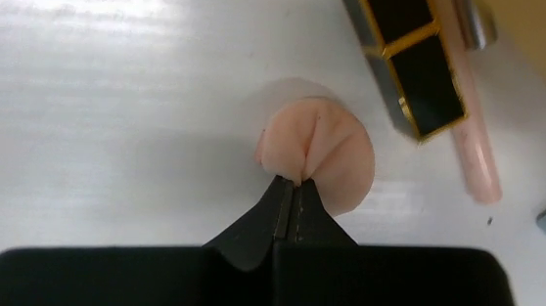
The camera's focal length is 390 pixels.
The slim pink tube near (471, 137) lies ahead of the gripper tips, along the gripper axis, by 22 mm.
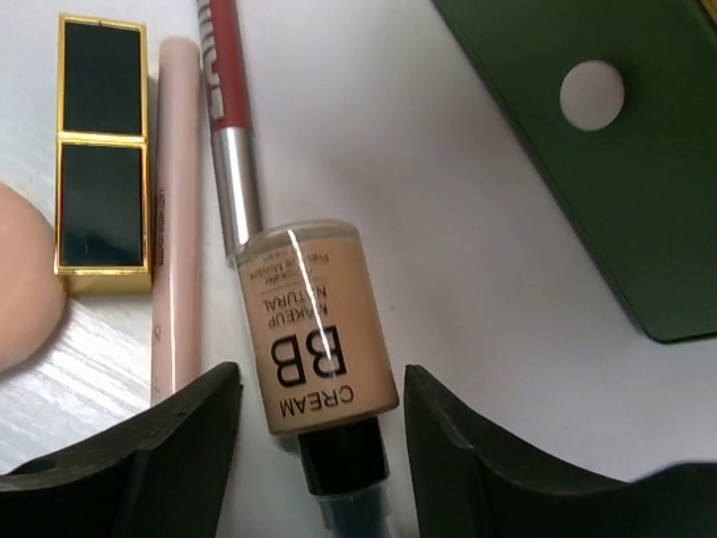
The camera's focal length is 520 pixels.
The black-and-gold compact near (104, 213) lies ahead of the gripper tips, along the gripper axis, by 21 mm.
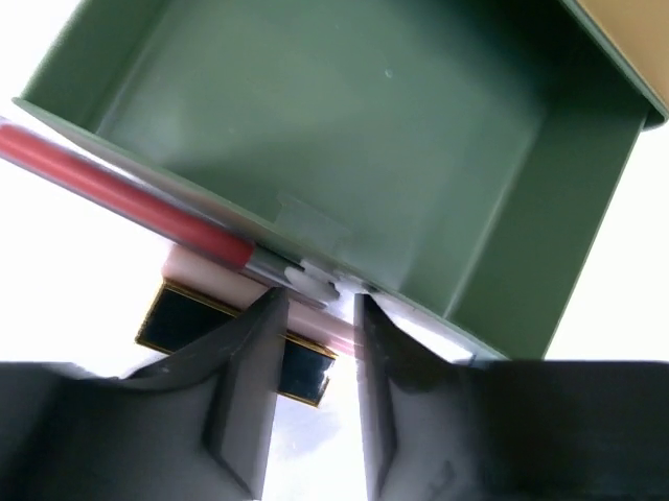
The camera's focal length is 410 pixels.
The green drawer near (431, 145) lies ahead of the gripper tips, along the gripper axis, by 85 mm.
